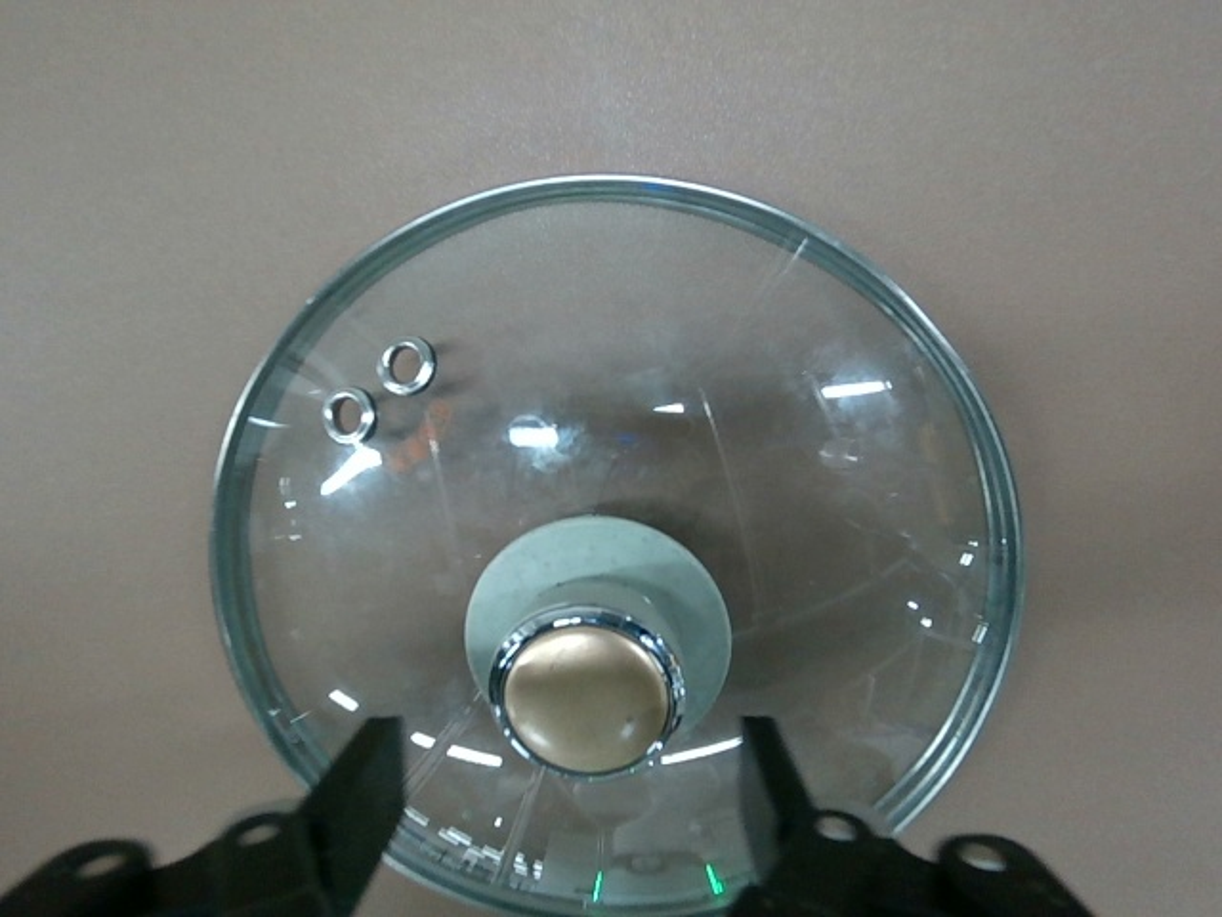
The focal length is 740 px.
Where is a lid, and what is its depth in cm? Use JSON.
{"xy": [652, 367], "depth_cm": 20.9}
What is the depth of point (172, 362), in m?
0.21
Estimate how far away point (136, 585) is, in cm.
23.3
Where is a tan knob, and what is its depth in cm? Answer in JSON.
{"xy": [587, 696], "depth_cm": 16.9}
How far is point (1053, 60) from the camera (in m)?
0.19
